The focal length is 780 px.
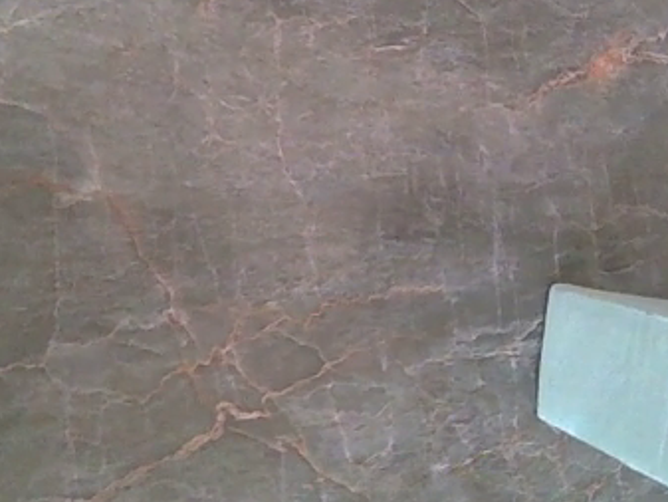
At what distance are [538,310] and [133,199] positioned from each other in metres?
0.124

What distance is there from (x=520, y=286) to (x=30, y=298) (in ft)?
0.445

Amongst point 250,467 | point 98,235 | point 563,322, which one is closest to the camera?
point 98,235

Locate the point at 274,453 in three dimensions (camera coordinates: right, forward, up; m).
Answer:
(-0.016, 0.210, -0.053)

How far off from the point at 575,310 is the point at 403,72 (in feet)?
0.274

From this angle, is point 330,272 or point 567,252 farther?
point 567,252

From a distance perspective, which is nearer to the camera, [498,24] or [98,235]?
[98,235]

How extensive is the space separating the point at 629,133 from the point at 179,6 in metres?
0.144

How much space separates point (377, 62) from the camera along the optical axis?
0.679 ft

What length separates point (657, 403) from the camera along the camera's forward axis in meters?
0.196

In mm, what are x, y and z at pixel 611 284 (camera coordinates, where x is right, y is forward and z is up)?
(87, 246, -10)

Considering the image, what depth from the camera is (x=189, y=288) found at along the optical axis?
7.70 inches

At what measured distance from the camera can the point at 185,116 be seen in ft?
0.622

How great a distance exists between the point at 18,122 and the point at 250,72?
0.057 meters

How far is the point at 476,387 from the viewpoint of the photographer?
0.232m

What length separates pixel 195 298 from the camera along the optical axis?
0.645 feet

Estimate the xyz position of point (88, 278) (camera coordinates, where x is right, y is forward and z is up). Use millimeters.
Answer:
(-59, 186, -6)

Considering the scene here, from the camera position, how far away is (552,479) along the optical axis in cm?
24.6

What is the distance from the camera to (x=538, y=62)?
0.226 meters

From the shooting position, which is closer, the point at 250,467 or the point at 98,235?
the point at 98,235

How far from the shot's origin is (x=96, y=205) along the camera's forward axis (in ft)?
0.605

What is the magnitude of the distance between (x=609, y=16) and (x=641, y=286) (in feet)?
0.280

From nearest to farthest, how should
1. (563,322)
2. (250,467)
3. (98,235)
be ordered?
(98,235)
(250,467)
(563,322)
